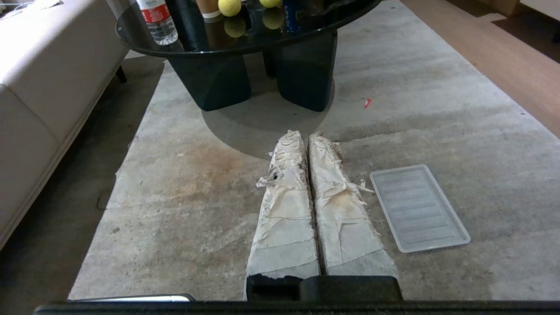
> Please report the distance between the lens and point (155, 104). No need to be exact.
139 cm
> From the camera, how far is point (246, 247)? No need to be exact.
80 cm
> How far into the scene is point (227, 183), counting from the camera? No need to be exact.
97 cm
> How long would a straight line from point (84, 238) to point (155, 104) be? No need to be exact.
71 cm
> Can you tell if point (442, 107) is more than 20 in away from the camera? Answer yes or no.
yes
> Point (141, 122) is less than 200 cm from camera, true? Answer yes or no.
yes
